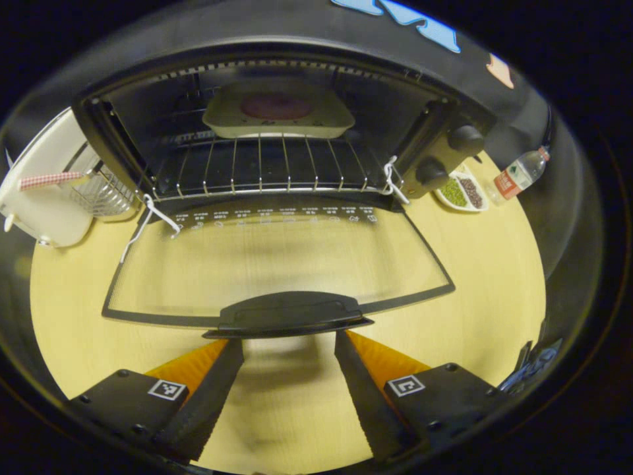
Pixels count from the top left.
**Question:** Check which of point <434, 167> and point <246, 349> is farther from the camera. Answer in a sentence.
**Answer:** Out of point <434, 167> and point <246, 349>, the one further from the camera is point <434, 167>.

**Question:** Check which of point <143, 187> and point <257, 330> is farther from the camera. Answer in a sentence.
**Answer:** Out of point <143, 187> and point <257, 330>, the one further from the camera is point <143, 187>.

**Question:** Check which of point <459, 209> and point <169, 299> is farther from the camera. Answer in a sentence.
**Answer:** Out of point <459, 209> and point <169, 299>, the one further from the camera is point <459, 209>.

**Question:** How far away from the viewer does point <248, 235> sit? I need it in millimetres. Answer in a sentence.
**Answer:** The distance from the camera to point <248, 235> is 208 mm.

